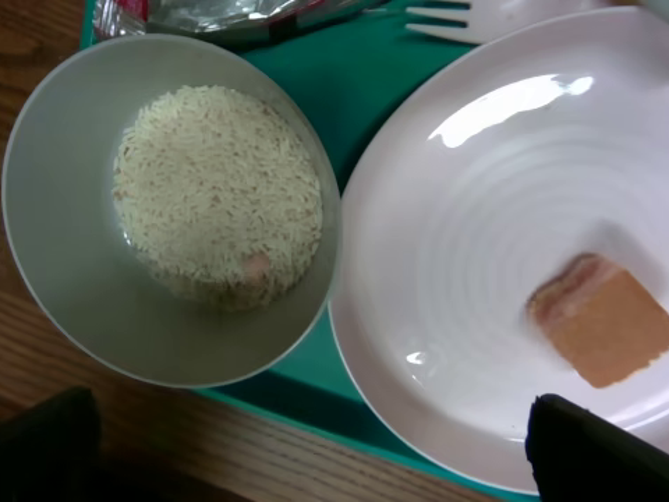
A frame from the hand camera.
| the spot at pixel 548,333 z distance from camera | 17 cm |
| lens-to-spot at pixel 188,99 distance | 18 cm |
| distance camera to the spot at pixel 389,233 | 18 cm |
| camera-to-spot at pixel 566,64 distance | 16 cm |
| camera-to-spot at pixel 144,378 distance | 16 cm |
| the spot at pixel 252,308 depth | 20 cm |
